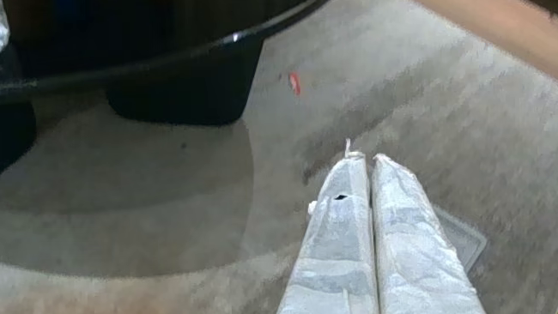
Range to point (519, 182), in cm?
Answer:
Estimated at 106.1 centimeters.
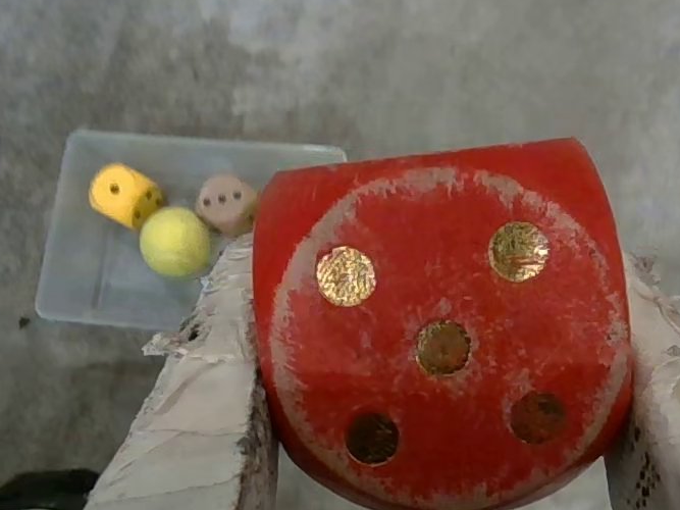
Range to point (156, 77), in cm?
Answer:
Estimated at 72.1 centimeters.
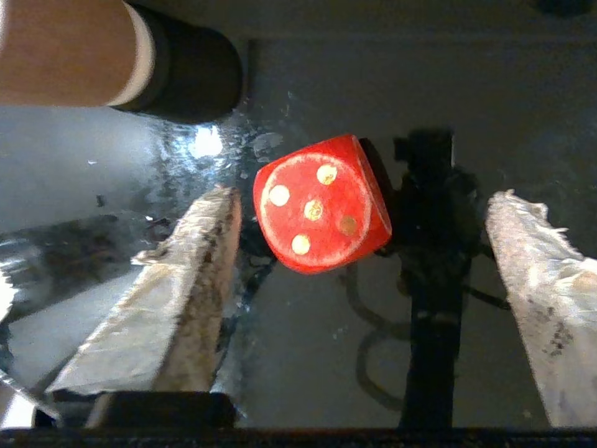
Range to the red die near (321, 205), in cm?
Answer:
Estimated at 17.0 centimeters.
